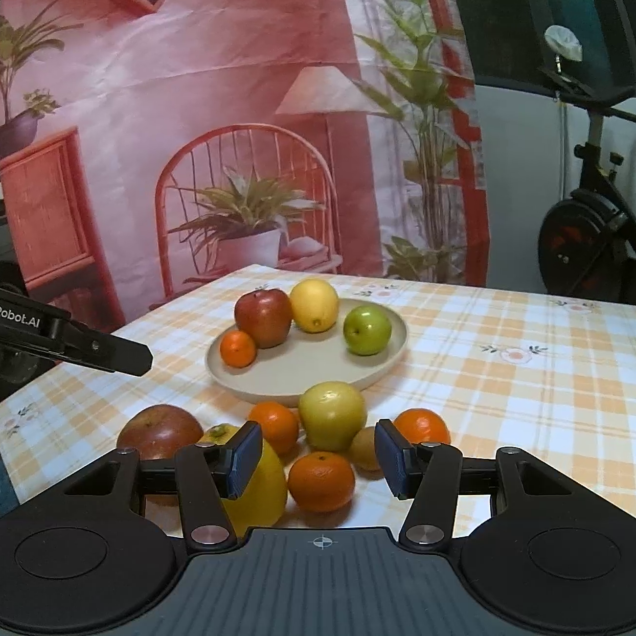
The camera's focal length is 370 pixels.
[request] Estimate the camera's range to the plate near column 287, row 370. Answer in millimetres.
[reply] 342mm
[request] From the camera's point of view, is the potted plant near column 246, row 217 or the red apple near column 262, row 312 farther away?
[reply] the potted plant
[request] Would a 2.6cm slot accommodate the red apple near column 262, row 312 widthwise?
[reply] no
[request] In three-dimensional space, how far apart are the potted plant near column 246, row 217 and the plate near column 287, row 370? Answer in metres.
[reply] 0.521m
